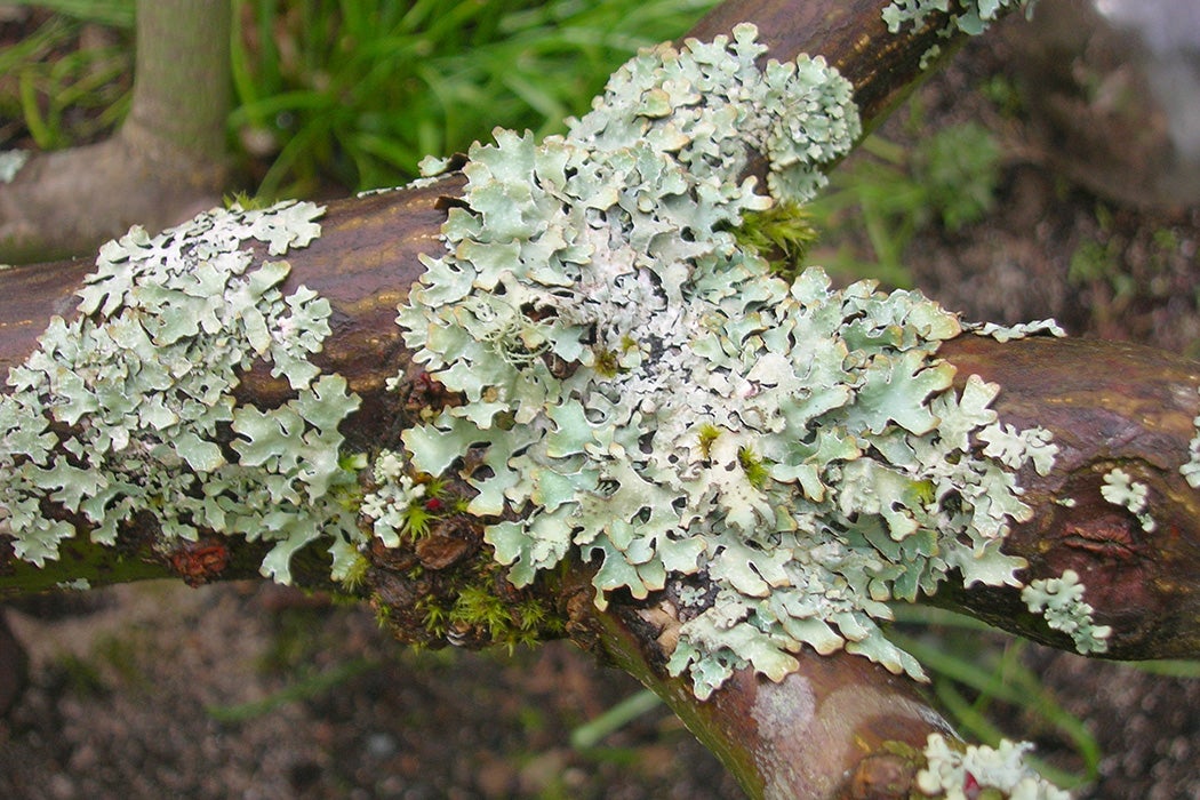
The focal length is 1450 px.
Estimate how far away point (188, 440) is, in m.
0.173
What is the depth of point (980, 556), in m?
0.162
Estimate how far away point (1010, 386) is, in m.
0.164
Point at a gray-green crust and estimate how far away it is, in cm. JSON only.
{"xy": [703, 376], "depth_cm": 16.8}
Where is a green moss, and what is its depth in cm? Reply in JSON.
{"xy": [778, 236], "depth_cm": 18.9}
